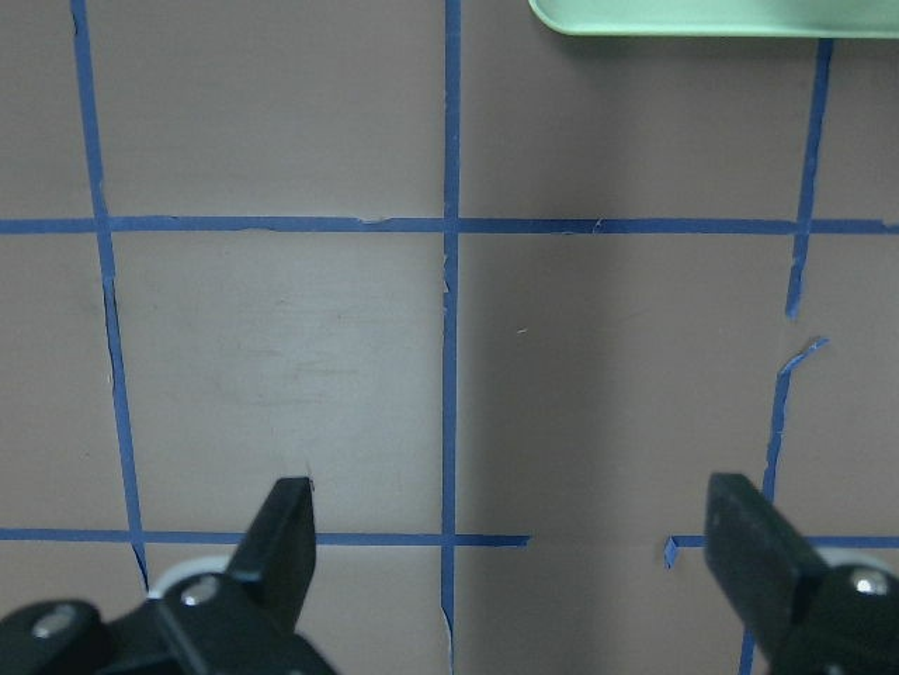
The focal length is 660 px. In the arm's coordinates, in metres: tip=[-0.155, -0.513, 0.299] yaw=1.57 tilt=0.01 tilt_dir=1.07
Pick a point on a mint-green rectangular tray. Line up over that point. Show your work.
Mint-green rectangular tray: pixel (656, 20)
Going straight down, the gripper lands at: (483, 299)
Error right in the picture: about 0.111 m
Error up in the picture: about 0.175 m
Picture right, in the arm's axes = (cos(yaw), sin(yaw)) = (cos(1.57), sin(1.57)) = (0.001, 1.000)
Picture up, in the arm's axes = (-sin(yaw), cos(yaw)) = (-1.000, 0.001)
Move = error right * picture right + error up * picture up = 0.111 * (0.001, 1.000) + 0.175 * (-1.000, 0.001) = (-0.175, 0.111) m
Goal = tip + move = (-0.155, -0.513) + (-0.175, 0.111) = (-0.330, -0.402) m
Distance to move = sqrt((-0.175)^2 + 0.111^2) = 0.207 m
Lined up before the move (within 0.02 m)? 0.207 >= 0.02, so no
